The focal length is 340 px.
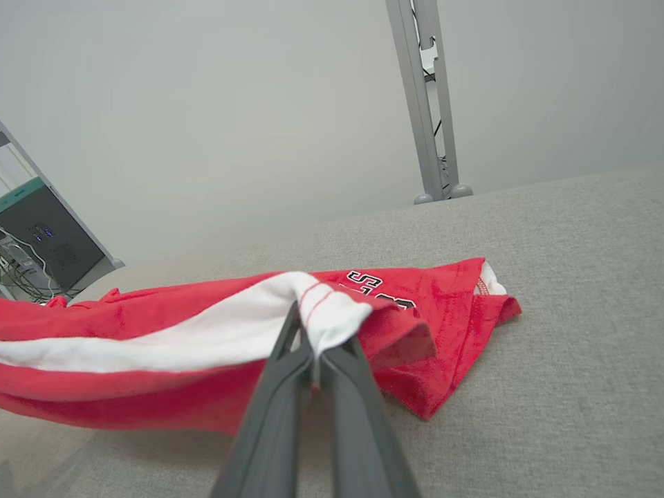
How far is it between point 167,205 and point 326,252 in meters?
0.642

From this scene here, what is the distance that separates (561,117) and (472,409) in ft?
1.907

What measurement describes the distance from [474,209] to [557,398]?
0.780ft

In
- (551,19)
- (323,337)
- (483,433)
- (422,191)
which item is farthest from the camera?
(422,191)

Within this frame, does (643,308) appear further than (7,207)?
No

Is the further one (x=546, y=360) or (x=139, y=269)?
(x=139, y=269)

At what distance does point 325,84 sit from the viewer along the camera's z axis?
2.072 feet

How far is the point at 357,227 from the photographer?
427 millimetres

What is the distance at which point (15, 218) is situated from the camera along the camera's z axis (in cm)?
130.5

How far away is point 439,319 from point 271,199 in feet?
2.019

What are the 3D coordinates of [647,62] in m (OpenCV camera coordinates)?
(0.462, -0.273, 0.518)

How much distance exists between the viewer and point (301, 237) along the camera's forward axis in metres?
0.451

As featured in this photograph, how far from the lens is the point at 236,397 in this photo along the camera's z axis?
5.19 inches

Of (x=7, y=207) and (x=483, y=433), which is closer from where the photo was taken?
(x=483, y=433)

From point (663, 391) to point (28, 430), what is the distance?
19.75 inches

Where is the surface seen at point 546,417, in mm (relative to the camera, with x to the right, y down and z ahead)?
(113, 89, 175)

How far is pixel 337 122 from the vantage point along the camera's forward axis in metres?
0.662

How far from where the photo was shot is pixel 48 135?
818 mm

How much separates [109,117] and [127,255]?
16.59 inches

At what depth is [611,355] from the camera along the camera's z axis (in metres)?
0.192

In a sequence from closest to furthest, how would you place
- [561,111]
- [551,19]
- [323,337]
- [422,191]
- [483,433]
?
[323,337], [483,433], [551,19], [561,111], [422,191]

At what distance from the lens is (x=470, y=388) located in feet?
0.659

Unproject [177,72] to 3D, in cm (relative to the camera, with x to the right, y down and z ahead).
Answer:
(-30.5, -34.7, 67.2)
